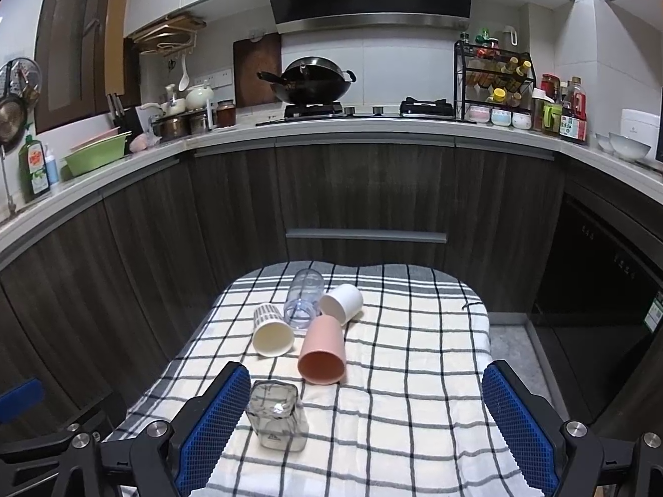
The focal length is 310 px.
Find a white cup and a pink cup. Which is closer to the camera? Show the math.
White cup: at (343, 302), depth: about 56.0 cm
Pink cup: at (321, 363), depth: about 47.7 cm
Compare the depths: 47.7 < 56.0
Closer: pink cup
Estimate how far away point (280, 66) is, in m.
1.225
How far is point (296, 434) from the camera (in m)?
0.363
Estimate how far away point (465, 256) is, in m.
1.093
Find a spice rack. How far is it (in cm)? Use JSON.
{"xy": [476, 75], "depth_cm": 106.5}
